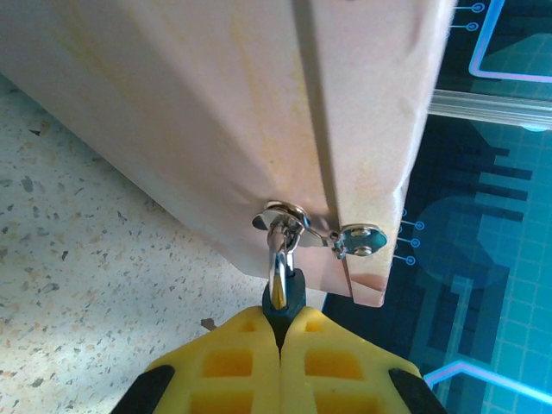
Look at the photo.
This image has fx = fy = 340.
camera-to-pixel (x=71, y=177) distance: 114 millimetres
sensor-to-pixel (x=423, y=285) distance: 644 millimetres
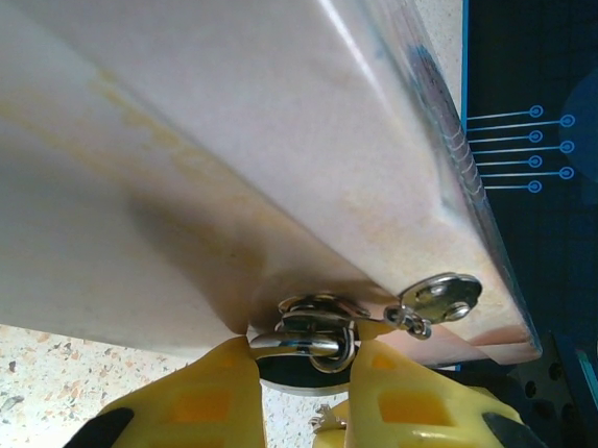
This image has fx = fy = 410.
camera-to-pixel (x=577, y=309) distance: 556 millimetres
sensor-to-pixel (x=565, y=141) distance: 566 millimetres
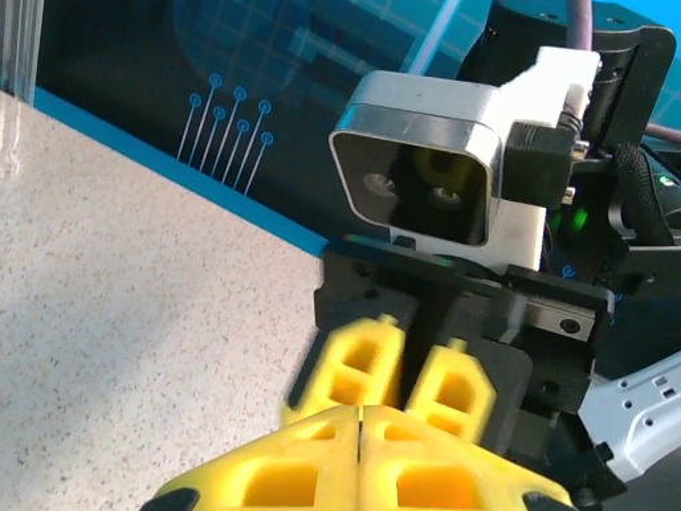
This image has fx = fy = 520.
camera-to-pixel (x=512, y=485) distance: 64 millimetres
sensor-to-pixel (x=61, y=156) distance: 638 millimetres
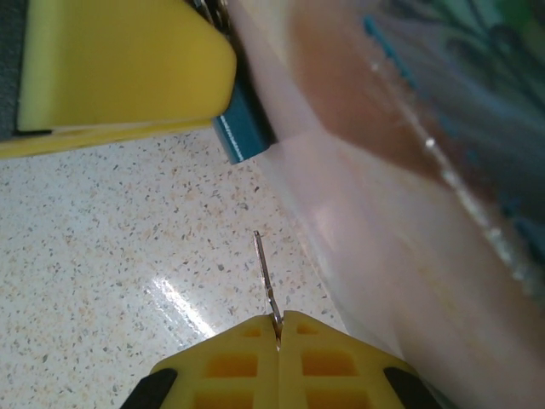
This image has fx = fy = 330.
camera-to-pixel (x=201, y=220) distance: 197 millimetres
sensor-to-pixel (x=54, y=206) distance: 234 millimetres
